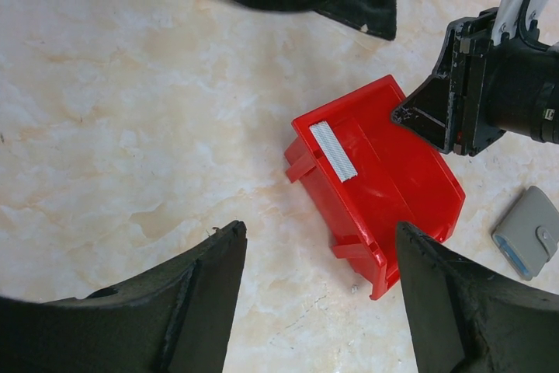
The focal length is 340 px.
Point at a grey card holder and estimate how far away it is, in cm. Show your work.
Position in the image: (528, 233)
Edges: (507, 214), (554, 252)
Size in the image = √((554 − 507)² + (252 − 214)²) = 60 px
Actual size ≈ 8.0 cm
Distance from the camera = focal length × actual size ÷ size in the image = 340 × 8.0 ÷ 60 = 45.3 cm
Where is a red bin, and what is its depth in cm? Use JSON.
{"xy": [379, 182], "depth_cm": 38.0}
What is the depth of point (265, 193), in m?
0.334
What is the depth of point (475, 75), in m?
0.224
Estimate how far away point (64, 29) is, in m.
0.301
